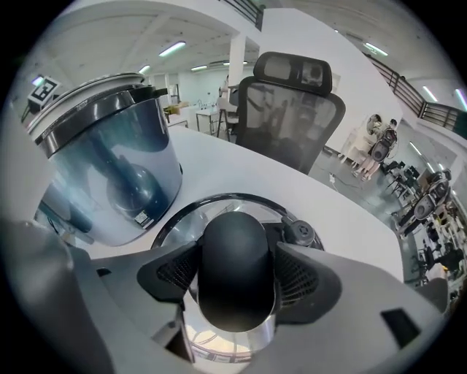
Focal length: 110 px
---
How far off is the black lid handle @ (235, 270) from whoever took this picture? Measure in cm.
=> Depth: 6.8cm.
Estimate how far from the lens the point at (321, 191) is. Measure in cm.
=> 23.9cm or so.
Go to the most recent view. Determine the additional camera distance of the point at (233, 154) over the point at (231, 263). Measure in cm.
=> The gap is 26.2cm.
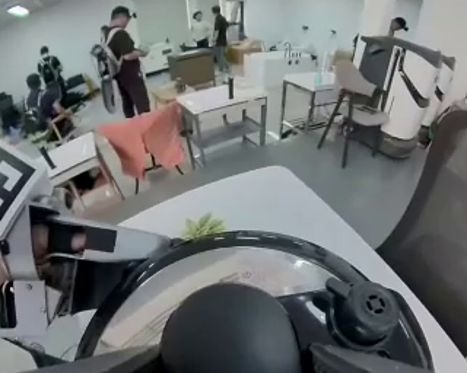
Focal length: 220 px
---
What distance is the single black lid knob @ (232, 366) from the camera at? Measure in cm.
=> 5.7cm or so.
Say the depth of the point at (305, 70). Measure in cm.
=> 502.4cm, roughly.
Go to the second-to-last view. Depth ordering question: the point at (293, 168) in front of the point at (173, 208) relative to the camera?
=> No.
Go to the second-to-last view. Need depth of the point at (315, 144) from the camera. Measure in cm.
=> 44.2cm from the camera.
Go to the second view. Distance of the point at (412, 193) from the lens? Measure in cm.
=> Somewhere near 168.4cm.
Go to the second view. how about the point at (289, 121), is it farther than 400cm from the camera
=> No.
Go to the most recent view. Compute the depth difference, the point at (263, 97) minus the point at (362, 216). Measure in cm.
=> by 44.3cm
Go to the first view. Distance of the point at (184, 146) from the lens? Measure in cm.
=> 37.5cm, roughly.
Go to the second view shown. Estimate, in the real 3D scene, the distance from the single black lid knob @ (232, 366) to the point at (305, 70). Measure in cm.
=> That's roughly 596.4cm.
